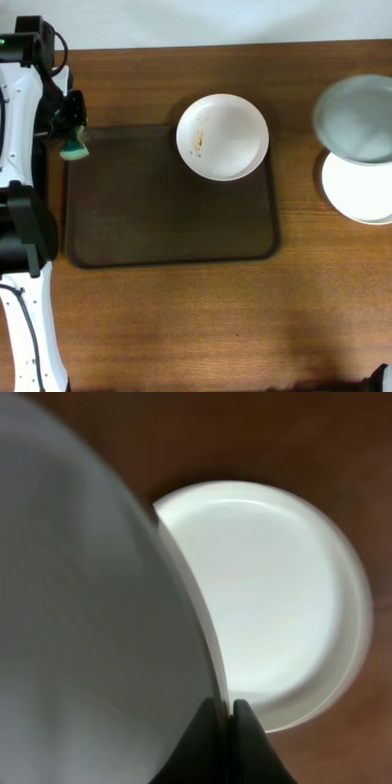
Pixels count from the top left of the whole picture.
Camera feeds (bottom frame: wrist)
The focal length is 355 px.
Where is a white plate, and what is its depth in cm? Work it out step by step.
Pixel: (272, 599)
Edge pixels: (237, 482), (326, 708)
Apparent size = √((326 - 237)² + (708 - 482)²) = 243 px
Physical size ≈ 18.5 cm
Distance = focal length · physical size / apparent size = 355 · 18.5 / 243 = 27.0 cm
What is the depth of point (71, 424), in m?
0.284
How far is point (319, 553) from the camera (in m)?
0.251
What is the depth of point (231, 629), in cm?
27.6
